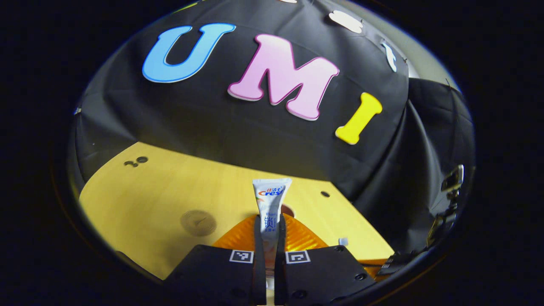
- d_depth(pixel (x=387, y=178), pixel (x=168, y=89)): 394 mm.
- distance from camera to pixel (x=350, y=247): 319 mm.
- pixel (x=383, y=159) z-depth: 738 mm.
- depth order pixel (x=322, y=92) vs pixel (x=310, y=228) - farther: Pixel (x=322, y=92).
